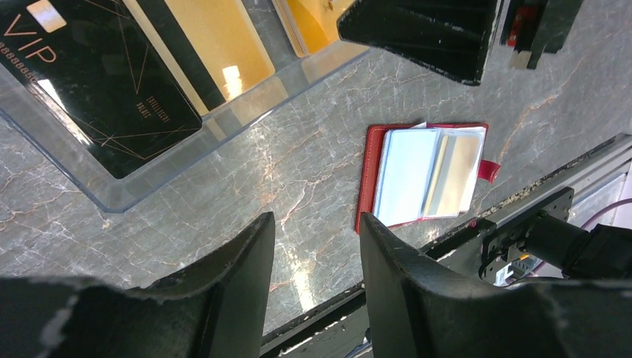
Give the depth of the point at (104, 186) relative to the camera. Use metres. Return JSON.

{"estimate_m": 0.195}

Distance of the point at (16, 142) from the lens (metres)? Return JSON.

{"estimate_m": 0.169}

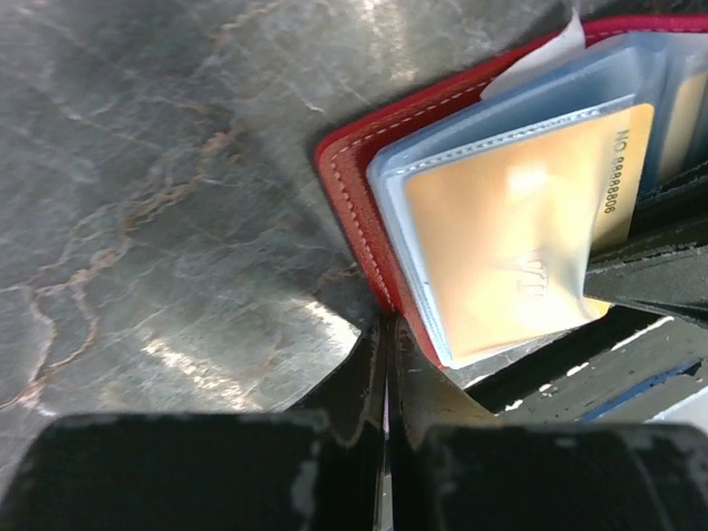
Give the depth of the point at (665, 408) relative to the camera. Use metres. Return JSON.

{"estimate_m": 0.285}

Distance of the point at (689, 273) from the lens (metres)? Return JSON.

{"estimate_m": 0.108}

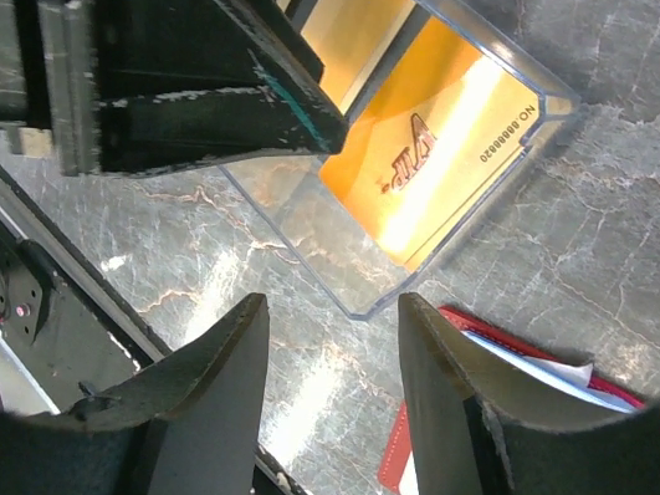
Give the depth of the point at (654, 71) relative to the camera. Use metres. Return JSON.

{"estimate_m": 0.172}

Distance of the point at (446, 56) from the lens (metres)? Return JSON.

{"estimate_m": 0.194}

